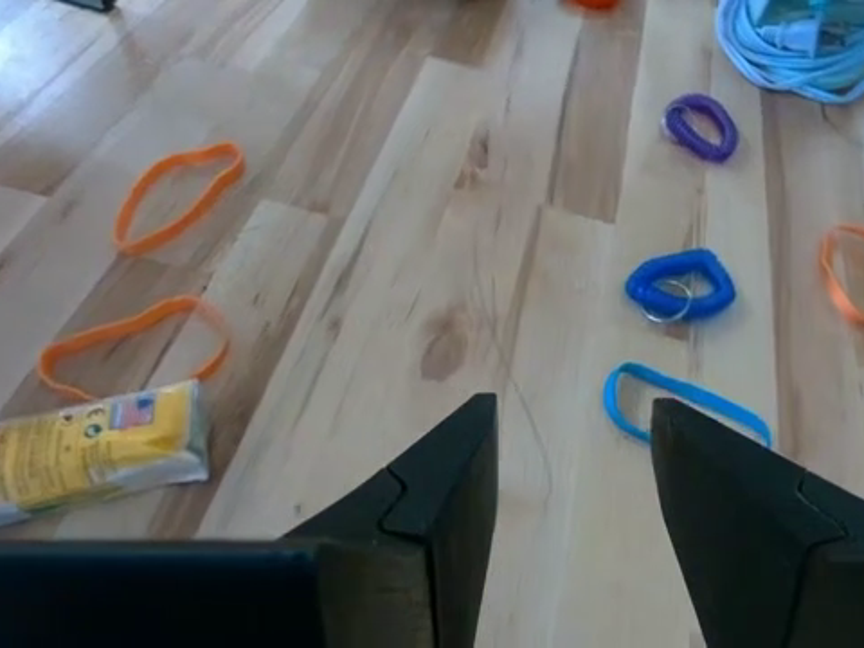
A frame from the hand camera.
> What's the straight-line gap from fingertip to the yellow-and-white packet at (65, 449) (inches)?
About 7.2 inches.
> How much left-right adjustment before the fingers are lined up with the blue coil at (679, 287) (inches)?
Close to 2.8 inches right.
